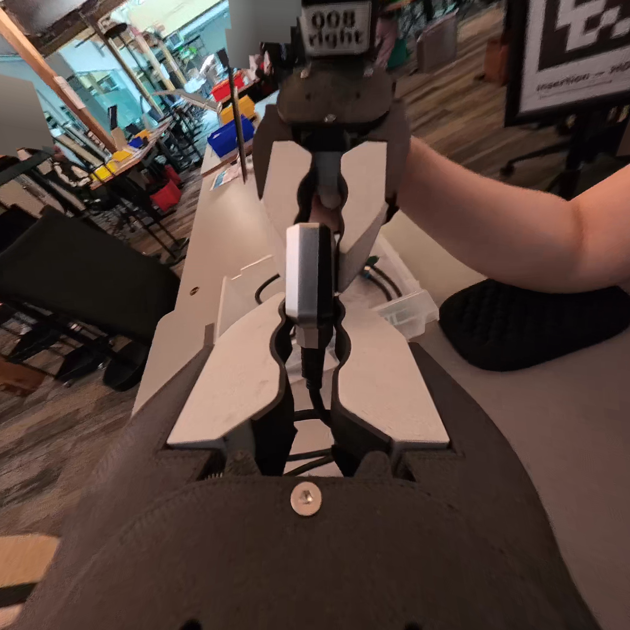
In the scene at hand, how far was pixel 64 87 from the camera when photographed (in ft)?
14.016

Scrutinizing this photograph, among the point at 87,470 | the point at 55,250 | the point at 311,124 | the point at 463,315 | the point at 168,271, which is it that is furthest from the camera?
the point at 87,470

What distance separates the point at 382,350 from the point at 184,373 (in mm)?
64

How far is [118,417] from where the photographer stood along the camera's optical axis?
1.600 metres

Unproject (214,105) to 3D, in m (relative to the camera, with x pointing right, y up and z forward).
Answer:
(-0.687, 1.438, 1.811)

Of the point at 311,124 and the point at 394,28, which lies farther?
the point at 394,28

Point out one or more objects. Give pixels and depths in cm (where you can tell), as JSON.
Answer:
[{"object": "silver HDMI plug", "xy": [306, 335], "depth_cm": 10.7}, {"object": "clear plastic box", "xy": [405, 313]}, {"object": "black cable", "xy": [315, 382]}, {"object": "HDMI switch", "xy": [303, 269], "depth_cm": 9.6}]

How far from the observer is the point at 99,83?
470.1 centimetres

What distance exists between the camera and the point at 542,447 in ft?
0.826

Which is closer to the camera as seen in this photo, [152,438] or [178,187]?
[152,438]

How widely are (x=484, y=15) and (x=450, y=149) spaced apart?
3.760 meters

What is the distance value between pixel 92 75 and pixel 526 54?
7.023m

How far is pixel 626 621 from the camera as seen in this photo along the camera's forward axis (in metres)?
0.181

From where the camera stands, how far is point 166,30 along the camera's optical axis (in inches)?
184.10

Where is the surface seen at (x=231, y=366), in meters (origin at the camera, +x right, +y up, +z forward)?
(-0.027, -0.016, 0.084)

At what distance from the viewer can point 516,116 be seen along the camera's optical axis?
1.891ft

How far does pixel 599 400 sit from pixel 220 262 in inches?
33.09

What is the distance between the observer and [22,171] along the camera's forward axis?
178.2cm
